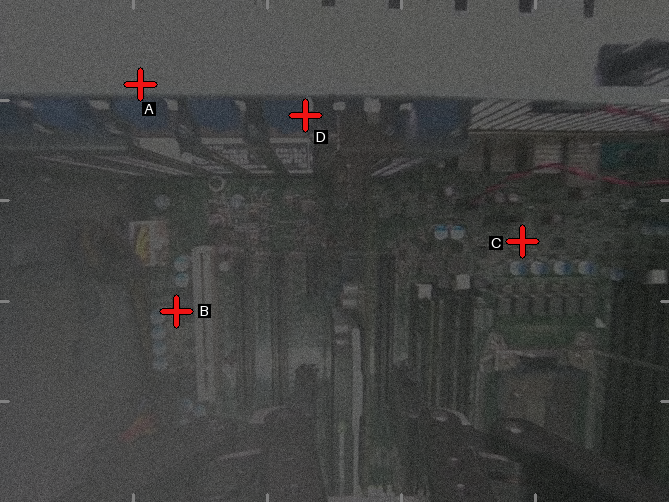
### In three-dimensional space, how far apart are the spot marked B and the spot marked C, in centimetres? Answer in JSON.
{"estimate_cm": 20.4}

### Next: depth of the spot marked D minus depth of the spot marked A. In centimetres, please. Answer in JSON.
{"estimate_cm": 3.5}

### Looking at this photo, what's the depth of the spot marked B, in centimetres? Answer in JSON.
{"estimate_cm": 23.2}

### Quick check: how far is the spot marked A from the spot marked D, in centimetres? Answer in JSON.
{"estimate_cm": 4.6}

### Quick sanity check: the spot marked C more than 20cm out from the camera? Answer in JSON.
{"estimate": true}

